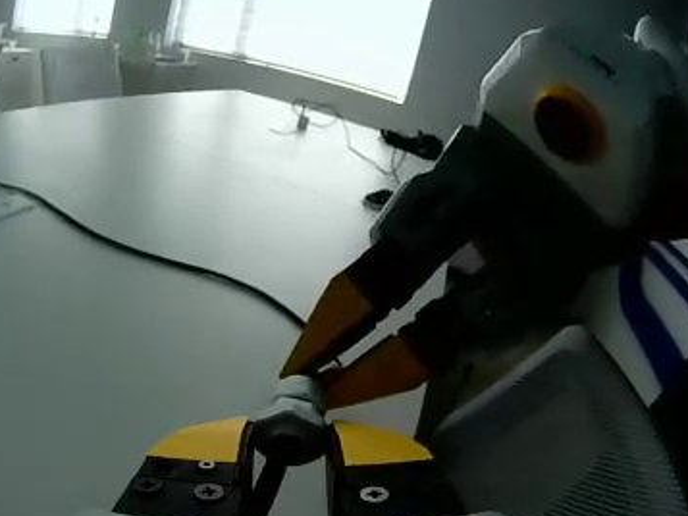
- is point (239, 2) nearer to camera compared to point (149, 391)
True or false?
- false
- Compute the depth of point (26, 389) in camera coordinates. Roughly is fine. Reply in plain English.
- Estimated at 239 mm.
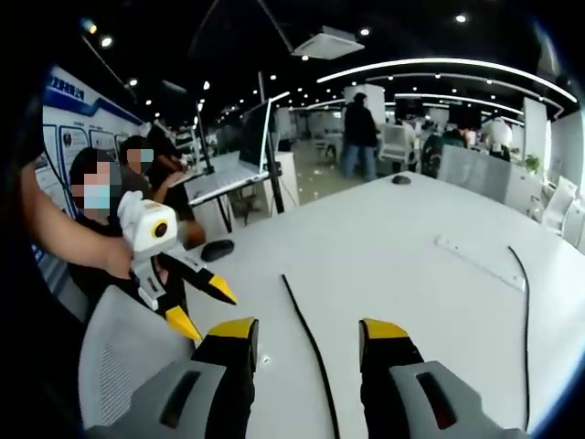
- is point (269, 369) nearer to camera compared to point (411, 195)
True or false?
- true
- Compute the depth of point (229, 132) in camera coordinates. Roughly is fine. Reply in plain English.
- Estimated at 4063 mm.
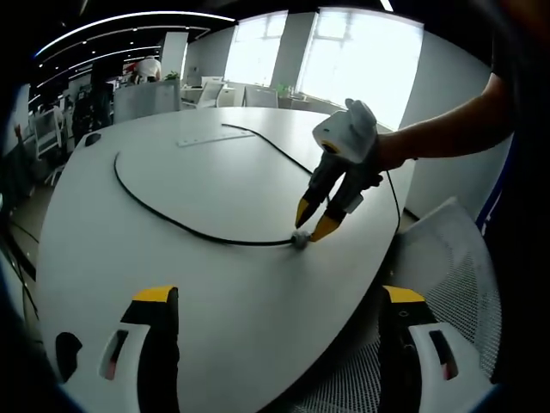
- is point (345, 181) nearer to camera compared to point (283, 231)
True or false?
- true
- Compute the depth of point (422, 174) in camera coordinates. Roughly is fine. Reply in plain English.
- Estimated at 1767 mm.
